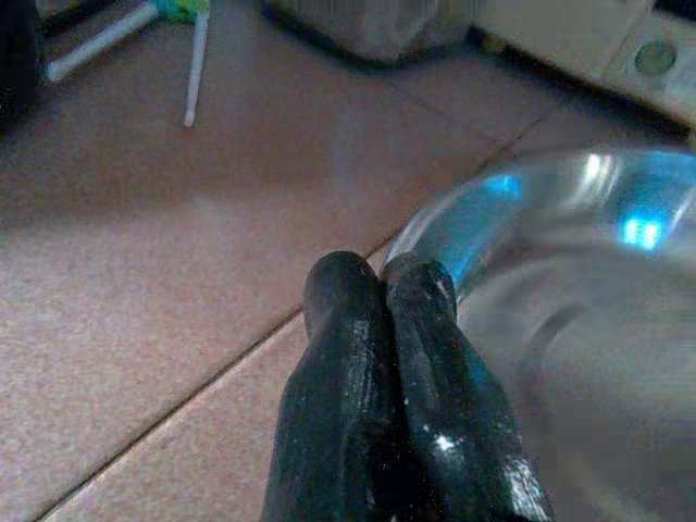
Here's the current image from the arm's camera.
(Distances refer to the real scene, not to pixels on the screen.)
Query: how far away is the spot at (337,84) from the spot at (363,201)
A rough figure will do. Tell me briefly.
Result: Roughly 96 millimetres.
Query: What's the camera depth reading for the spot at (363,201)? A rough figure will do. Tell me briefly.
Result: It's roughly 182 millimetres from the lens.
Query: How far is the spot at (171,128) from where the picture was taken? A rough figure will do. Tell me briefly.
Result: Around 189 millimetres.
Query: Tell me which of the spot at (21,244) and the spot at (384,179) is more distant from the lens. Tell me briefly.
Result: Farther: the spot at (384,179)
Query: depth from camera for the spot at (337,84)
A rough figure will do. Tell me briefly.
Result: Maybe 243 millimetres.
